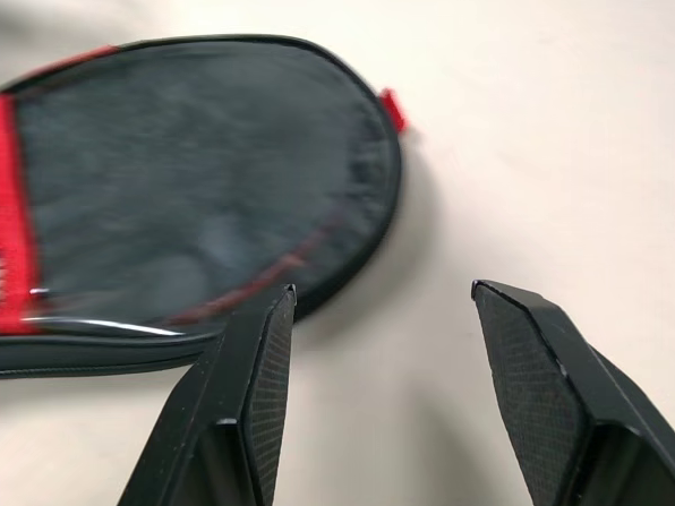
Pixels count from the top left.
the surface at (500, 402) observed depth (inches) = 3.6
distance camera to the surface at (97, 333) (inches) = 5.6
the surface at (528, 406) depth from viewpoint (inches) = 2.9
